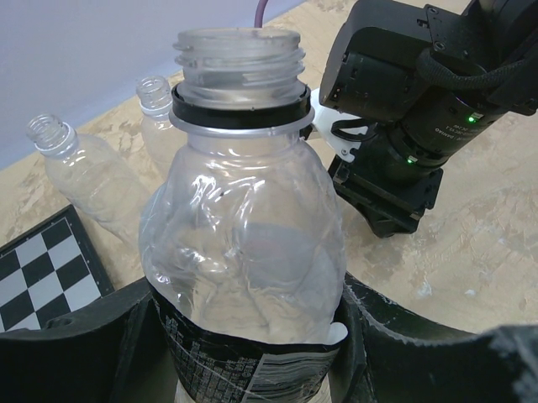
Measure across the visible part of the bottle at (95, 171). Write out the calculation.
Actual span ≈ 6.0 cm
Edges: (68, 199), (115, 152)
Span in the image = sqrt((115 - 68)^2 + (199 - 152)^2) = 66 px
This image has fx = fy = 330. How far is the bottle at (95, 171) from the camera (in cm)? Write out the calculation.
Depth = focal length * actual span / span in the image = 330 * 6.0 / 66 = 30.0 cm
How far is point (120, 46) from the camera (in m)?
0.57
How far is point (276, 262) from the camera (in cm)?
7.1
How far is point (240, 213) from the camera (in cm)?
6.9
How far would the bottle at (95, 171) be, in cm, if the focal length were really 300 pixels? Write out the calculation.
Depth = focal length * actual span / span in the image = 300 * 6.0 / 66 = 27.3 cm
